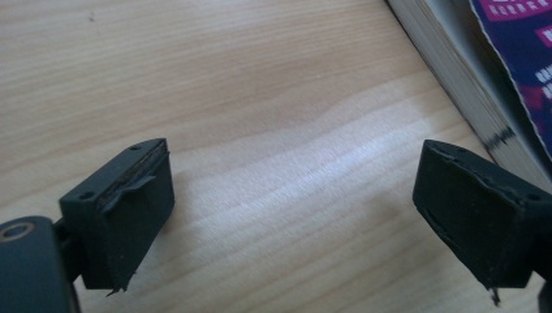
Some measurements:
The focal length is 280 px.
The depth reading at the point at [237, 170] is 4.3 inches.
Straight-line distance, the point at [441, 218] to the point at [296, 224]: 1.8 inches.
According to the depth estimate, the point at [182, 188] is 4.1 inches from the camera.
